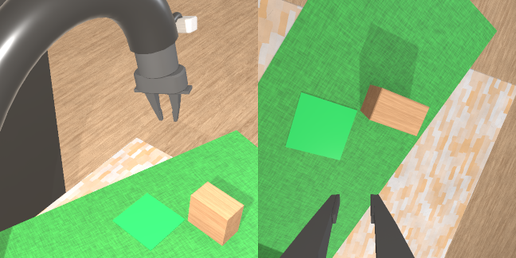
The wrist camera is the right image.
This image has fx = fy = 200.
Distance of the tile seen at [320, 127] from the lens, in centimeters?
36.8 cm
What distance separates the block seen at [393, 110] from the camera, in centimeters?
32.0 cm
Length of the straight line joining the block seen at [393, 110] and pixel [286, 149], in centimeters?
21.3 cm
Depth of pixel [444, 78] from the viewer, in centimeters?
42.3 cm
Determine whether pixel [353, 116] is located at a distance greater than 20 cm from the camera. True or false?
true
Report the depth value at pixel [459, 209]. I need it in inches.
21.1 in
